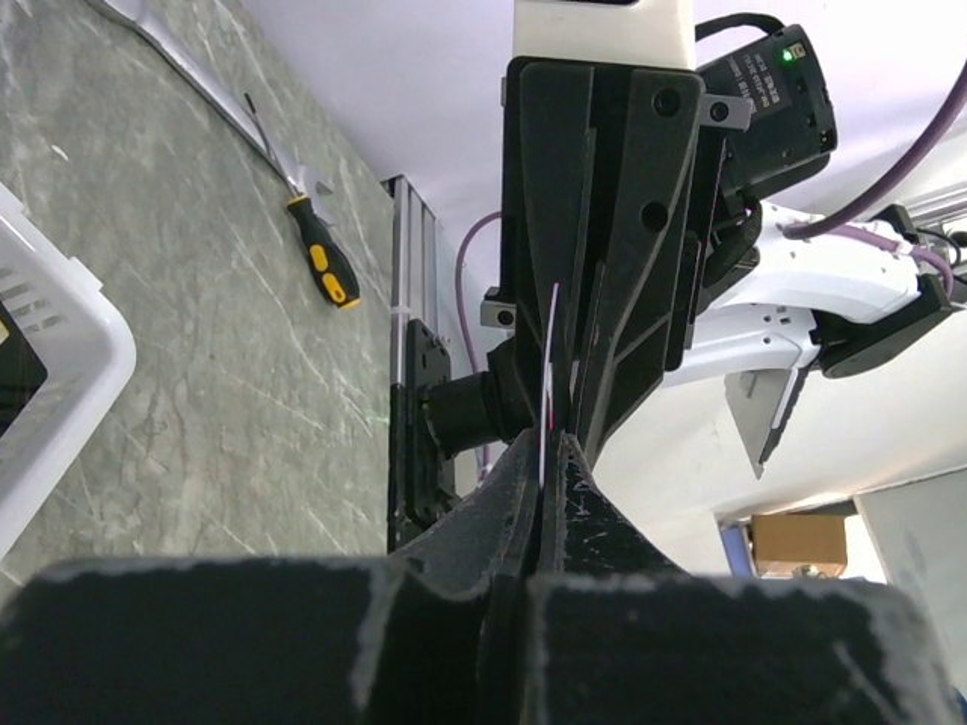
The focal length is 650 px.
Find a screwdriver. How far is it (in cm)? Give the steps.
Pixel: (327, 260)
Endpoints: (245, 98), (349, 307)
Size in pixels = √((349 - 245)² + (307 - 98)²) = 233 px
Physical size ≈ 15.9 cm
Depth = focal length · physical size / size in pixels = 650 · 15.9 / 233 = 44.4 cm
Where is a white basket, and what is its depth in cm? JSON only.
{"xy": [73, 325], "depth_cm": 24.5}
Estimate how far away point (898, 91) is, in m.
0.76
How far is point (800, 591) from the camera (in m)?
0.03
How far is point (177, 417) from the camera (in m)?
0.32
